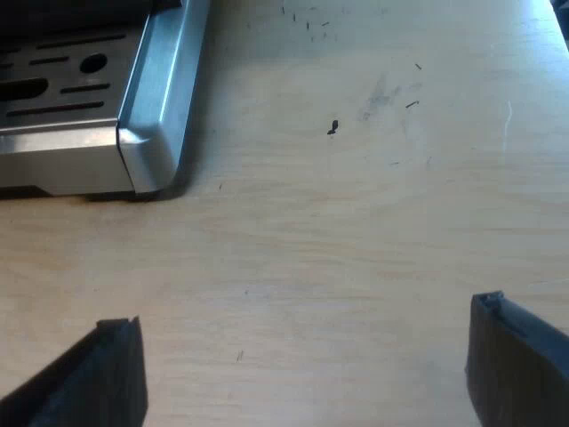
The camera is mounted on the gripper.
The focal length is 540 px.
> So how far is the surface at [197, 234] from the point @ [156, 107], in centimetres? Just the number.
8.3
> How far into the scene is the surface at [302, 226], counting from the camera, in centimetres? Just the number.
33.2
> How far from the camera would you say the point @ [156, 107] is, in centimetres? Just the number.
33.6
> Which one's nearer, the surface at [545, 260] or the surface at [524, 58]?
surface at [545, 260]
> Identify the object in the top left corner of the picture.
It is a silver metal base with a slotted tray set into it.
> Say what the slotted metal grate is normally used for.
Letting spilled liquid drain through
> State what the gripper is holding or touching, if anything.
The gripper is not holding anything; its fingers are open and empty.
